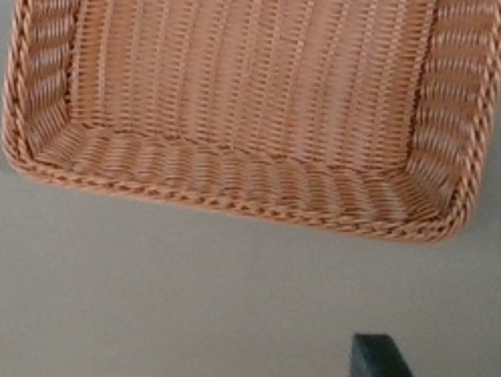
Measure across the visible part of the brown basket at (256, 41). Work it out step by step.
Real size ≈ 34.1 cm
Edge pixels: (19, 0), (499, 81)
Apparent size = √((499 − 19)² + (81 − 0)²) = 487 px
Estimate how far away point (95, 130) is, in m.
0.618
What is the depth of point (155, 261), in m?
0.631
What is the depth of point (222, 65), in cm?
61.2
